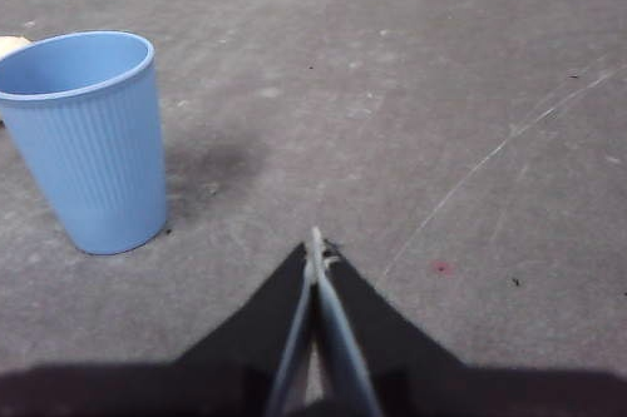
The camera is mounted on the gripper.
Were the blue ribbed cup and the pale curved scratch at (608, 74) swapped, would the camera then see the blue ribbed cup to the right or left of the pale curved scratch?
right

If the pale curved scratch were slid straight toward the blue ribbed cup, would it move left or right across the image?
left

